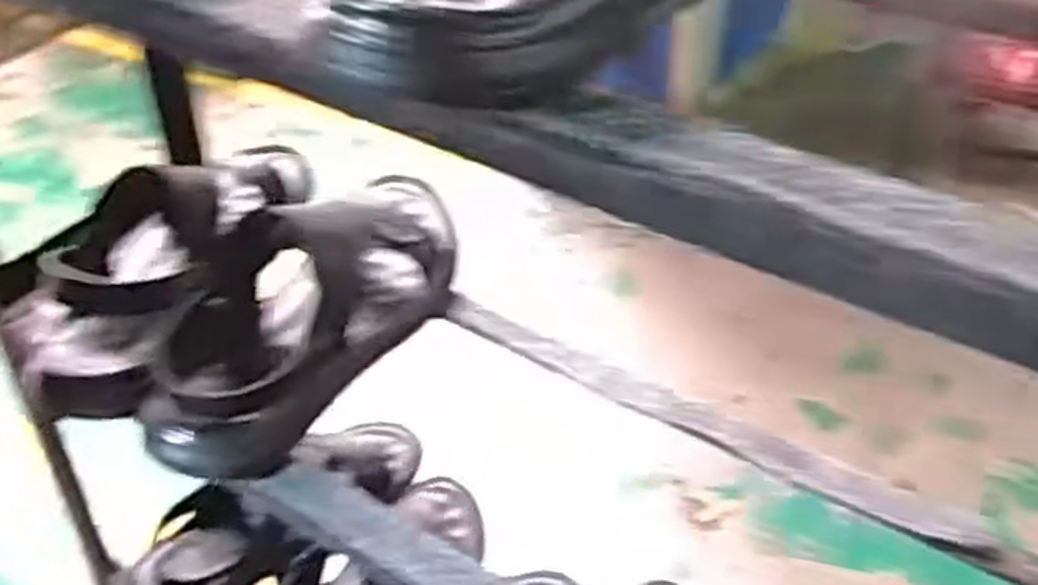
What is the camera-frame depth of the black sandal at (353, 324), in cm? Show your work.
Edges: (148, 452), (425, 183)
Real span across the view ≈ 25.1 cm
Span in the image = √((425 − 148)² + (452 − 183)²) = 386 px
Focal length ≈ 1060 px
Depth = focal length × real span / span in the image = 1060 × 25.1 / 386 = 68.9 cm
